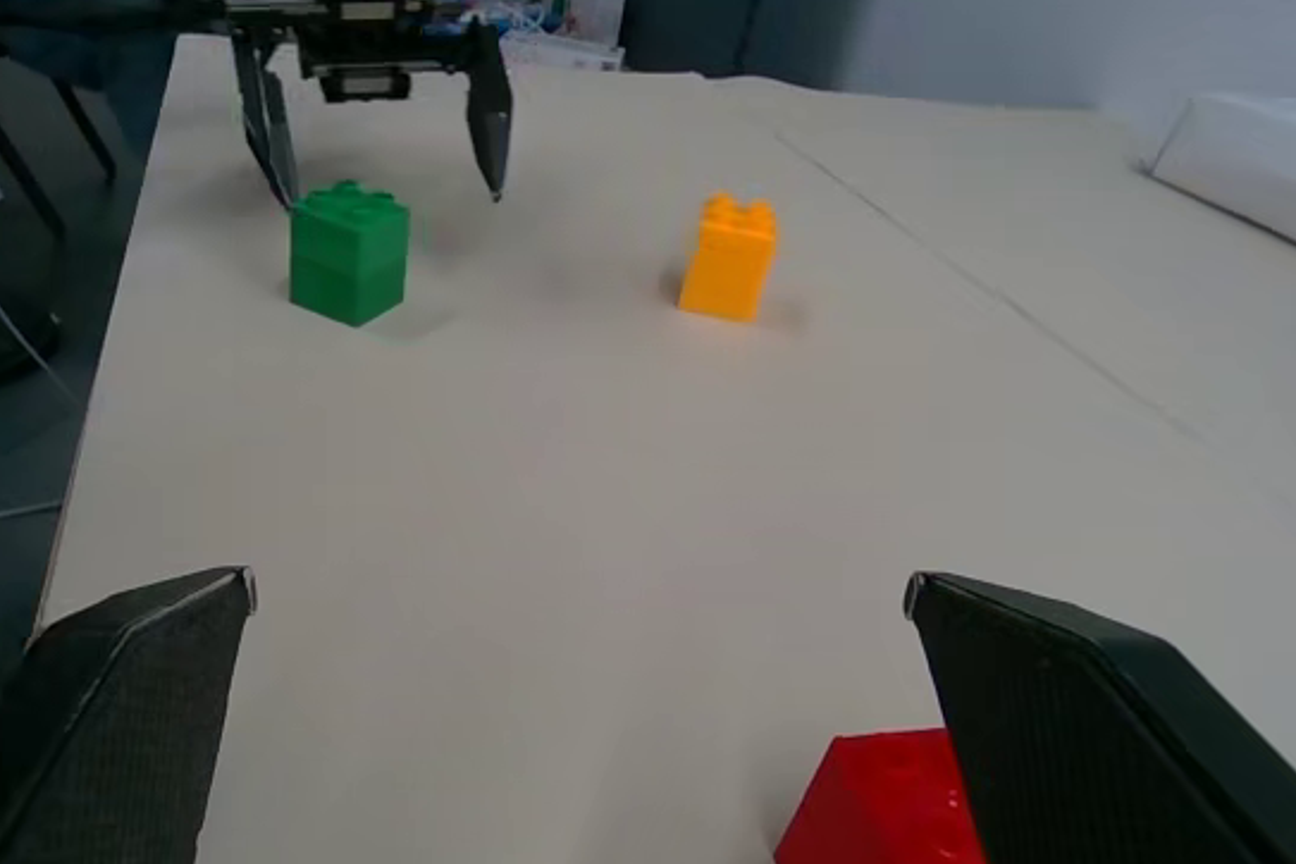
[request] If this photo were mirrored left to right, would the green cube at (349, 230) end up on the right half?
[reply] yes
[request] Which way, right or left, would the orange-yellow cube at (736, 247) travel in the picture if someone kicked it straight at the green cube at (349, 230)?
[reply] left
